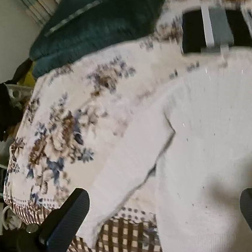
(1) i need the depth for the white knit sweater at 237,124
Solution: 38.3cm
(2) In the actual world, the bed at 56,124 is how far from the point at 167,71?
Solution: 47.8cm
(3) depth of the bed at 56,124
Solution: 71.2cm
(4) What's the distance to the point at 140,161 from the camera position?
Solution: 45.5cm
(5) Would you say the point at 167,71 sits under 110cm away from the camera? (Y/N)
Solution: Y
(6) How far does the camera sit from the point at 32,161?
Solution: 70.8cm
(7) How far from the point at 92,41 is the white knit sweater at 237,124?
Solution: 72.4cm
